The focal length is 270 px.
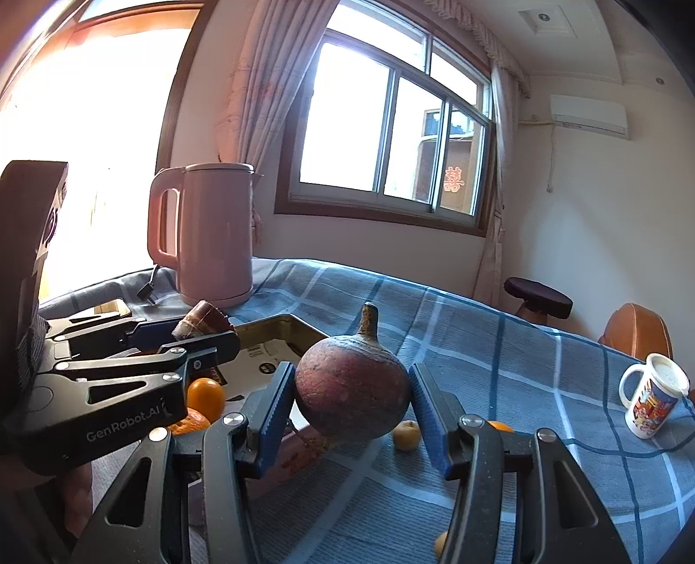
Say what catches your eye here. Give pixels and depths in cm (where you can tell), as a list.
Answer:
- printed mug [654,401]
- stem [369,322]: 12.2 cm
- tin [300,323]: 29.0 cm

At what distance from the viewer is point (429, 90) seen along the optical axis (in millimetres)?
1333

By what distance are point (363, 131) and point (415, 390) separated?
4.980 ft

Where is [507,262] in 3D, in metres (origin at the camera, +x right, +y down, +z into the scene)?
(1.479, -0.348, 2.197)

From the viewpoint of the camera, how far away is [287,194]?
1098 millimetres

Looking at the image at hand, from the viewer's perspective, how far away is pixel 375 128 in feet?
4.246

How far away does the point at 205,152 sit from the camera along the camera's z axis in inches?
32.77

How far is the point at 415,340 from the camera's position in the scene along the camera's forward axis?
34.5 cm

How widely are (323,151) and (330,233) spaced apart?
43.5cm

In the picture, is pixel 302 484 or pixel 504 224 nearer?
pixel 302 484

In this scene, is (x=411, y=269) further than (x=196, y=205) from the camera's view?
Yes

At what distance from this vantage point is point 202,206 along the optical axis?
1.104 ft

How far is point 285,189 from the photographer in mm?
1085

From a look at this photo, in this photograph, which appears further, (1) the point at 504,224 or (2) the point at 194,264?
(1) the point at 504,224

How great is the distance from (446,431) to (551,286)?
98.24 inches

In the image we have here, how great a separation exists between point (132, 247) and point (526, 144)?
2994 millimetres

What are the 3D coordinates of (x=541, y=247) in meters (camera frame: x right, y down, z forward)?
(1.698, -0.462, 1.893)

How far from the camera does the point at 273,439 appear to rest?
7.7 cm
